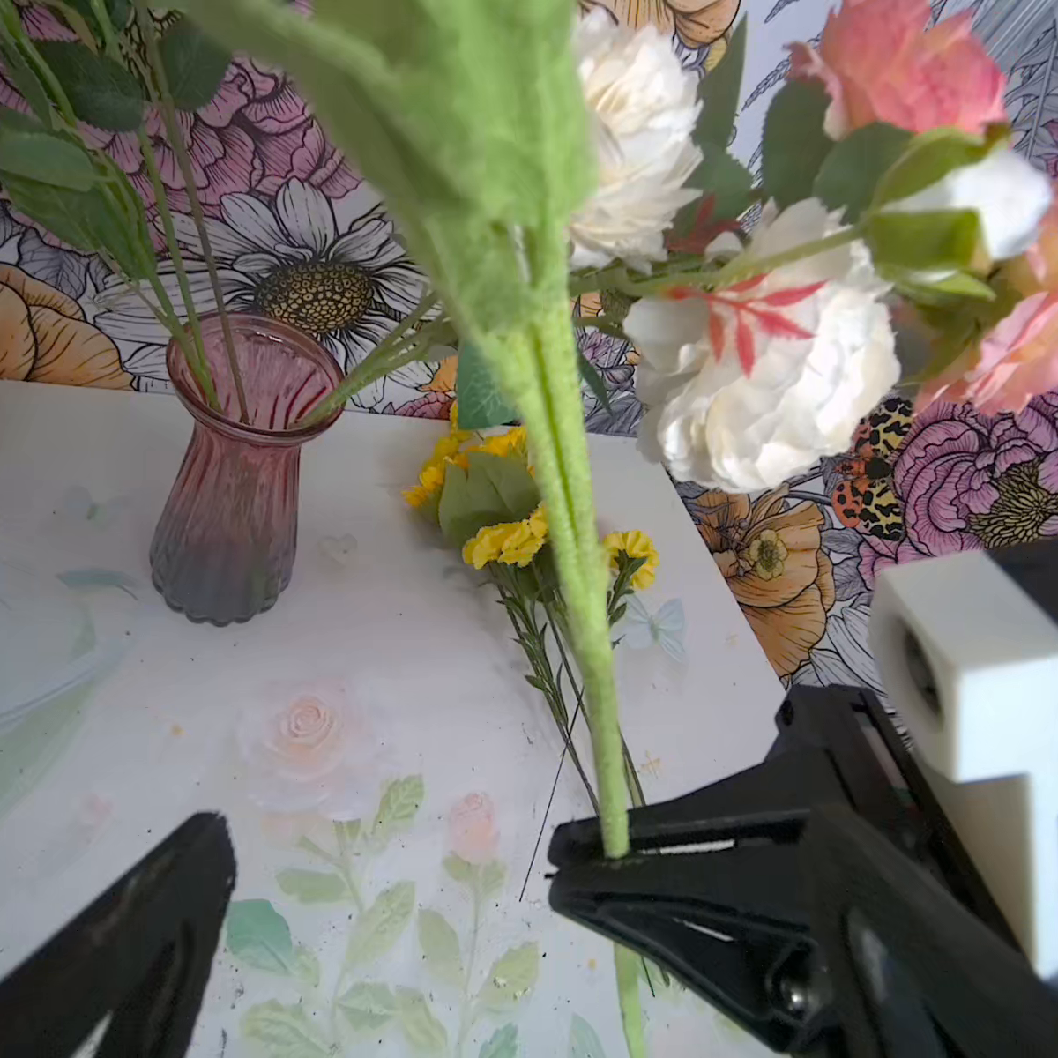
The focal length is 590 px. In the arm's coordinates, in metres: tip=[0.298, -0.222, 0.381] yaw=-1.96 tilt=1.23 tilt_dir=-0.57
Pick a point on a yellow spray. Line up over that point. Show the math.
Yellow spray: at (505, 540)
Where the gripper would land: (240, 1008)
Offset right in the image: about 0.127 m
Offset up in the image: about 0.316 m
Image right, in the arm's axes = (cos(yaw), sin(yaw)) = (cos(-1.96), sin(-1.96)) = (-0.379, -0.925)
Image up, in the arm's axes = (-sin(yaw), cos(yaw)) = (0.925, -0.379)
Move = offset right * image right + offset up * image up = 0.127 * (-0.379, -0.925) + 0.316 * (0.925, -0.379) = (0.244, -0.237) m
New position = tip + move = (0.298, -0.222) + (0.244, -0.237) = (0.542, -0.459) m
Length of the move = sqrt(0.244^2 + (-0.237)^2) = 0.340 m
Lined up before moving (within 0.02 m)? 0.340 >= 0.02, so no
